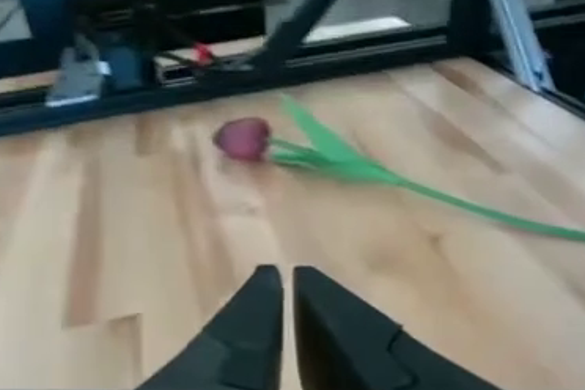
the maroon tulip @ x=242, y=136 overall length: 4.6 centimetres.
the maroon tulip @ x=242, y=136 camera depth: 39.9 centimetres.
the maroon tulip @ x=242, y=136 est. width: 3.2 centimetres.
